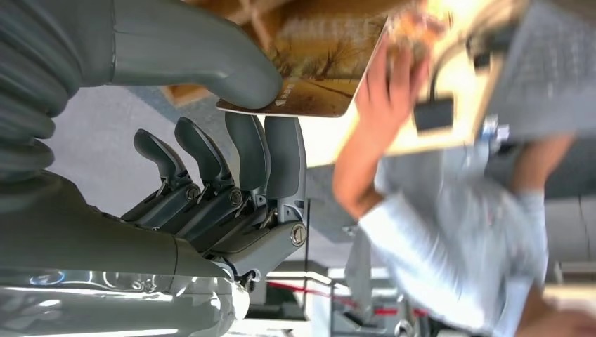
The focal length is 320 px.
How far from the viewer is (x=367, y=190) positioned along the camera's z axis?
488 millimetres

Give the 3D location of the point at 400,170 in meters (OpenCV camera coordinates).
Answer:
(0.191, 0.006, 0.584)

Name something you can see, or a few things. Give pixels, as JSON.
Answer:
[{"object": "golden-brown card", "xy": [316, 67]}]

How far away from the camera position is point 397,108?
1.153 ft

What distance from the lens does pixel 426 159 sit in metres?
0.577

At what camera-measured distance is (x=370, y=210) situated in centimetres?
48.8

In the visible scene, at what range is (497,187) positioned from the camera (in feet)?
1.931

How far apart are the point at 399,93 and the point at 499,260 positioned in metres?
0.358

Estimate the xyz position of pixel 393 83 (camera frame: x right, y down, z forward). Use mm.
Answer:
(100, -88, 330)

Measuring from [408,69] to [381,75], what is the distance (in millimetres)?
30

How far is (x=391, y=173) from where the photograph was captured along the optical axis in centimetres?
59.1

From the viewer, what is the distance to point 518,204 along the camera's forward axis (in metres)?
0.582

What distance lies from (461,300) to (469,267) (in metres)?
0.052

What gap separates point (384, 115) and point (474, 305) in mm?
341

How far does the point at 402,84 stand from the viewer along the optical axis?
32.8 cm
